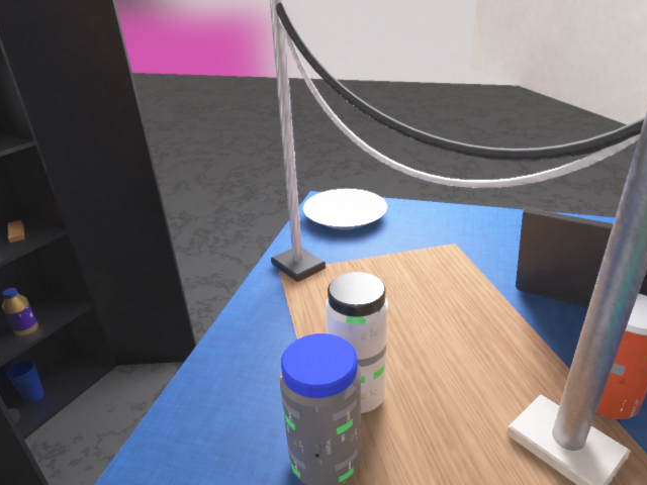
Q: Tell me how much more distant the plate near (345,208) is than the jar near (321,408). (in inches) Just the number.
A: 21.6
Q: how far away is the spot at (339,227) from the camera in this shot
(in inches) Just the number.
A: 33.8
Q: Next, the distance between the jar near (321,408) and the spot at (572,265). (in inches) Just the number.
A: 15.1
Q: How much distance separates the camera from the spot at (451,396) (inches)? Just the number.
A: 20.9
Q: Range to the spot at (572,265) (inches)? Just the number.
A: 23.1
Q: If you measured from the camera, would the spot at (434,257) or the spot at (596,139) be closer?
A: spot at (596,139)
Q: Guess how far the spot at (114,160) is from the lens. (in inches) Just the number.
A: 46.8
